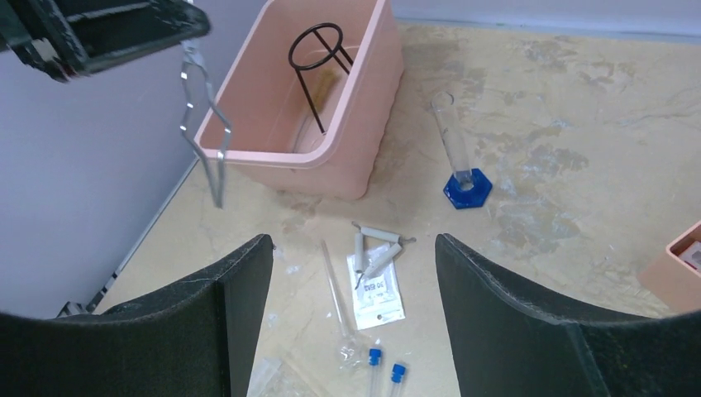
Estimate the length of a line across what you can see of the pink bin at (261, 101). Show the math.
Actual span: about 22.8 cm
Opposite edges: (233, 64), (389, 112)
Span in the image = sqrt((389 - 233)^2 + (112 - 64)^2) = 163 px
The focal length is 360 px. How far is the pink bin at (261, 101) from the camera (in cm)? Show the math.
Distance from the camera = focal length * actual span / span in the image = 360 * 22.8 / 163 = 50.4 cm
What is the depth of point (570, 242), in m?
0.371
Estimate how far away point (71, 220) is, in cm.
60.3
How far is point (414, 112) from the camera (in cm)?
52.4
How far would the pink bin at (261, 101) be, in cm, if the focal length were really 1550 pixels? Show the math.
Distance from the camera = focal length * actual span / span in the image = 1550 * 22.8 / 163 = 216.8 cm
